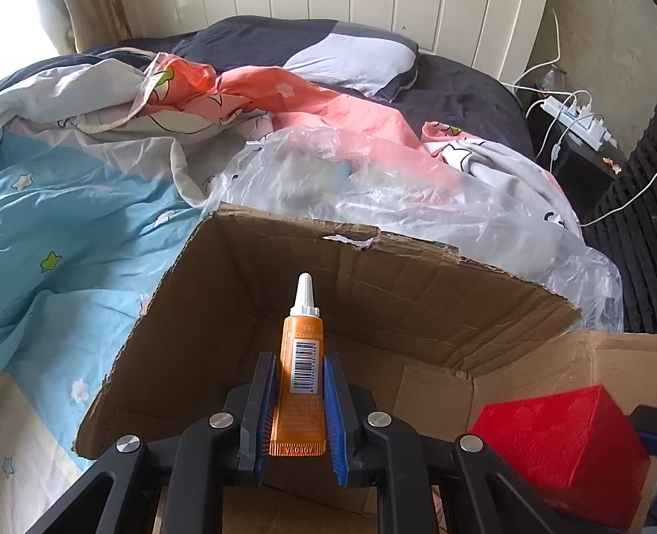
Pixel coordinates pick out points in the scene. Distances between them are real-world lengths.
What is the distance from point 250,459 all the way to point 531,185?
35.5cm

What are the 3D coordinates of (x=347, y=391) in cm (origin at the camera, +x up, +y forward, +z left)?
(-3.9, 9.1, -0.7)

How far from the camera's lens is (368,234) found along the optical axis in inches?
6.41

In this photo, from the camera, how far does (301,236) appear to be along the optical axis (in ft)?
0.570

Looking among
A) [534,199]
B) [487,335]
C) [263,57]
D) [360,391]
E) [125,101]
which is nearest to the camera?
[360,391]

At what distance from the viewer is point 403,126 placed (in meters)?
0.367

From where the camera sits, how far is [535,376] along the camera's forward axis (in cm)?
17.5

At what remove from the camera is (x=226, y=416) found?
75 mm

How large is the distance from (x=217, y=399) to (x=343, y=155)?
0.269 m

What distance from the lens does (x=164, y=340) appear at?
147 mm

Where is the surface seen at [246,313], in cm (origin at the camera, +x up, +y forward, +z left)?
(-4.0, 25.4, 7.1)

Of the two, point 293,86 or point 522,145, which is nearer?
point 293,86

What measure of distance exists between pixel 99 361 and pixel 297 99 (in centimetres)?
47.5

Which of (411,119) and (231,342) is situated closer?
(231,342)

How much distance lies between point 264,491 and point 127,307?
0.240m

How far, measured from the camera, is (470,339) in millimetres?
224

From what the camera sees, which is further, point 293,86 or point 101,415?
point 293,86

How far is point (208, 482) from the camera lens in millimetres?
51

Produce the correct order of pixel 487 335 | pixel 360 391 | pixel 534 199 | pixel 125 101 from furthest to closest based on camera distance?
pixel 125 101
pixel 534 199
pixel 487 335
pixel 360 391

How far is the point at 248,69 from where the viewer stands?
394 millimetres

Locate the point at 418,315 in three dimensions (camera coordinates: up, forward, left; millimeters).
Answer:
(-35, 215, -66)

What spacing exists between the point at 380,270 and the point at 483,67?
0.914 meters

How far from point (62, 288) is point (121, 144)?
0.677 ft
